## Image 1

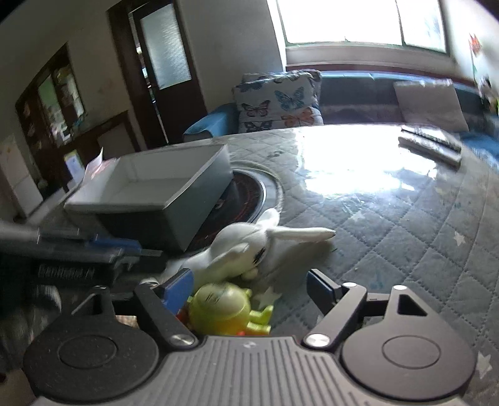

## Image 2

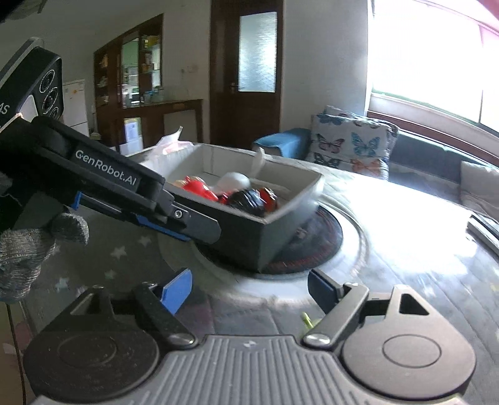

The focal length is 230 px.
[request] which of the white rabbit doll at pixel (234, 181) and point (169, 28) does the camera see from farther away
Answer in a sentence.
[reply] I think point (169, 28).
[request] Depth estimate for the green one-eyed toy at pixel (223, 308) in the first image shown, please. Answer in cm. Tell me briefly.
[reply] Around 15.9 centimeters.
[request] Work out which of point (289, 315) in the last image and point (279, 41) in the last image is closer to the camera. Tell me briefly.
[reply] Going with point (289, 315) in the last image.
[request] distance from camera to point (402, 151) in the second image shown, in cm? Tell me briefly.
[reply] Looks like 145.4 centimeters.
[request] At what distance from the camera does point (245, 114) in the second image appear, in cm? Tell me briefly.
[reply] 243.0 centimeters or so.
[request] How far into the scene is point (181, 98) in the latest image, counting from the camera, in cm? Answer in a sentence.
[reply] Its depth is about 248.5 centimeters.
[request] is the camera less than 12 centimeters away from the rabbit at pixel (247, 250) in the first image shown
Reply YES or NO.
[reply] NO
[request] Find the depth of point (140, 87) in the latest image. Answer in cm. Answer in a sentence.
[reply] I'd estimate 283.8 centimeters.
